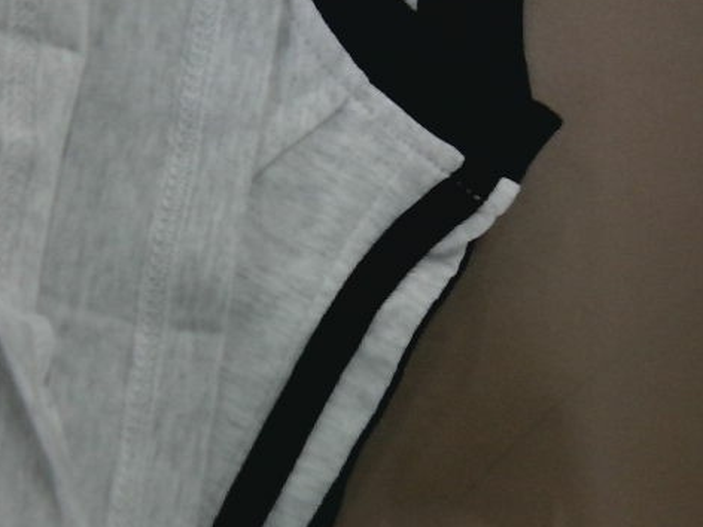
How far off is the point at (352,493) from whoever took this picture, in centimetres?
17.6 centimetres.
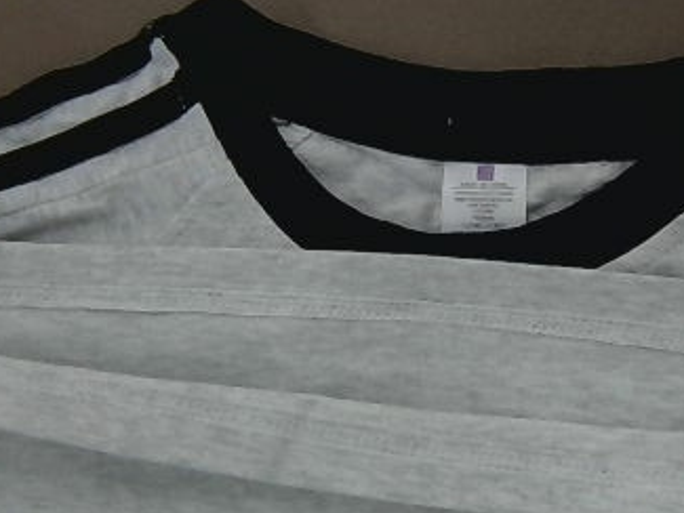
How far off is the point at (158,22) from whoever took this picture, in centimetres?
32.0 centimetres.
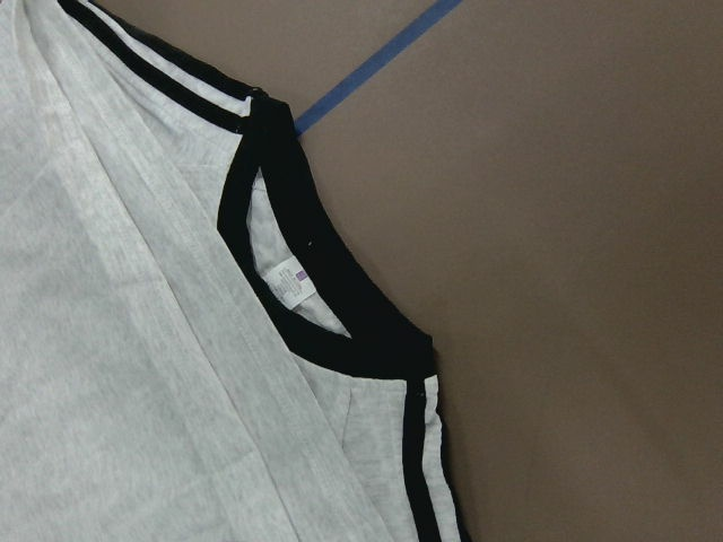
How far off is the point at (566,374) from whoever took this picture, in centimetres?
26.0 centimetres.
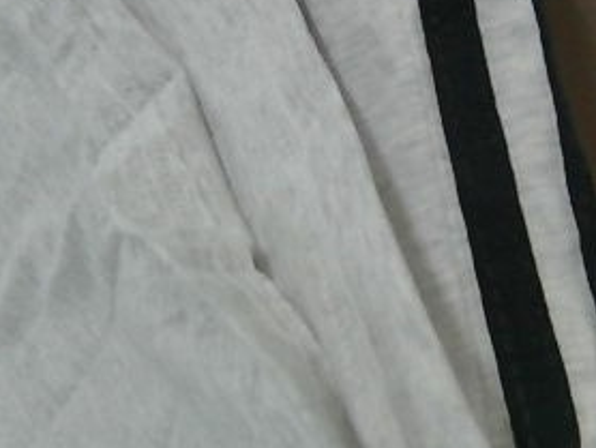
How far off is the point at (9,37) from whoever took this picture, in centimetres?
29.3 centimetres.
